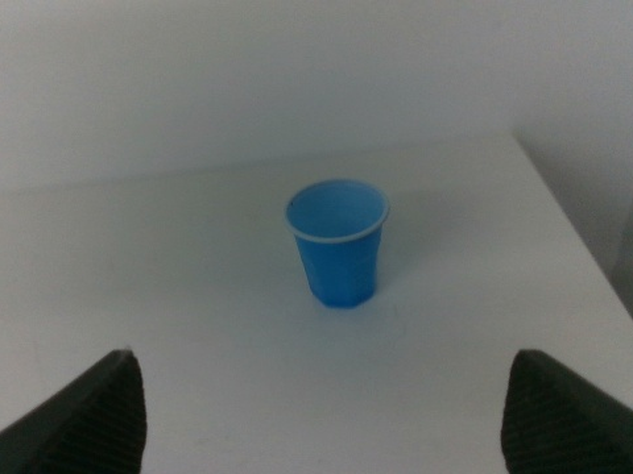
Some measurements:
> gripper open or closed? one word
Open
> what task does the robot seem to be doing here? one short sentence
It seems to be reaching for a blue cup to pick it up.
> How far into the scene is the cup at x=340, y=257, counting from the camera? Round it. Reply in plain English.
Estimated at 39 cm.
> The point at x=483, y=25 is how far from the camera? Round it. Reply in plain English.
55 cm or so.
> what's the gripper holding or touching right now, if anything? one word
Nothing
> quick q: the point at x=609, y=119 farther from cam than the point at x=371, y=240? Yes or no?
yes
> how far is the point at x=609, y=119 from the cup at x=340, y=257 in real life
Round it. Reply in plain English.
Best guess: 38 cm.
